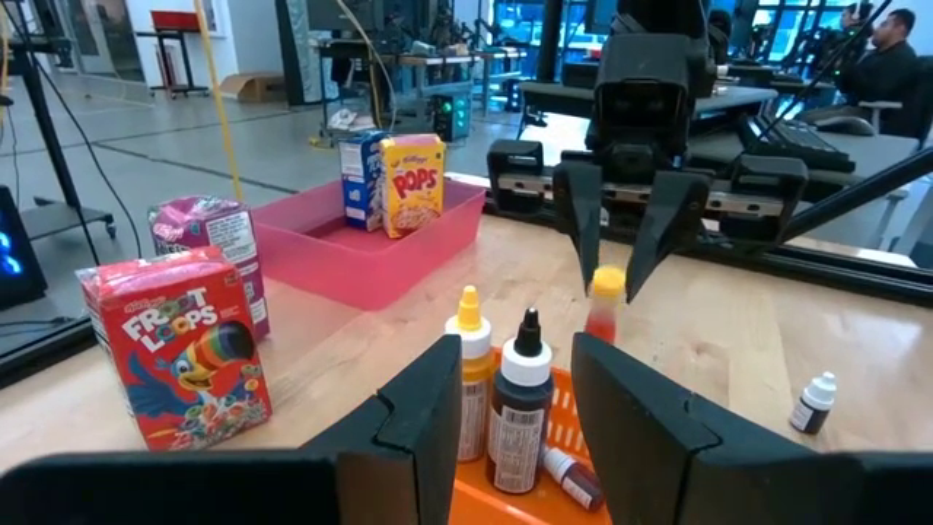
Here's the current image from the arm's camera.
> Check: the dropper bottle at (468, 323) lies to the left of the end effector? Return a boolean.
true
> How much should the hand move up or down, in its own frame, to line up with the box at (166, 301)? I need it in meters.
down: 0.052
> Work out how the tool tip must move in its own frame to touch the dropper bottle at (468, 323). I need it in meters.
left: 0.012, down: 0.066 and forward: 0.146
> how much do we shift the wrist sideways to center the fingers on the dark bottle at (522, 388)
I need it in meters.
right: 0.017
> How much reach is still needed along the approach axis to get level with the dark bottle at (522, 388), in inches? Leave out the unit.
4.7
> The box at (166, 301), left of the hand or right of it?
left
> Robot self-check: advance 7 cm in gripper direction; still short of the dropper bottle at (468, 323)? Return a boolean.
true
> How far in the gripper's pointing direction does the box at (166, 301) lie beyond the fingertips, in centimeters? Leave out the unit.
14.3
